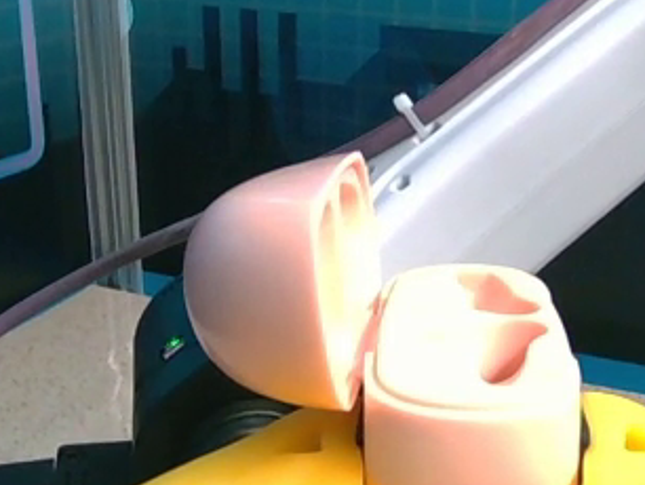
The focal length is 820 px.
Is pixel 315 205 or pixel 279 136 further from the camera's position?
pixel 279 136

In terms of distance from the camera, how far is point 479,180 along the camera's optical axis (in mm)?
227

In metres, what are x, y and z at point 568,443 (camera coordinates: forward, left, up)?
(0.071, -0.021, -0.018)

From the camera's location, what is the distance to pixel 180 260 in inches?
38.20

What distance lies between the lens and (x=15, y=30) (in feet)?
2.674

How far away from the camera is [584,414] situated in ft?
0.270

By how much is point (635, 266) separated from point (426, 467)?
715mm

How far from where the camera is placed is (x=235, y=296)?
7.8 cm

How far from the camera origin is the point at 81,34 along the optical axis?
0.881 meters

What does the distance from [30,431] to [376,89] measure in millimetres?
409

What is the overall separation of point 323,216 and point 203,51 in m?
0.814

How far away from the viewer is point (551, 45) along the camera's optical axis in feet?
0.764

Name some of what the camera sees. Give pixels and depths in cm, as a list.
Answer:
- open pink case (452,427): 6.8 cm

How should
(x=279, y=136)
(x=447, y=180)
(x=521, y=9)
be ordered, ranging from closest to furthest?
(x=447, y=180)
(x=521, y=9)
(x=279, y=136)

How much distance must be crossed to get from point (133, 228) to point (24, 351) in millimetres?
198

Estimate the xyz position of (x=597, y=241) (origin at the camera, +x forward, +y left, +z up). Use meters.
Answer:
(0.737, -0.254, 0.000)

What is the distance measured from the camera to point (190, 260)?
8.3cm

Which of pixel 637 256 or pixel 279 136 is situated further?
pixel 279 136
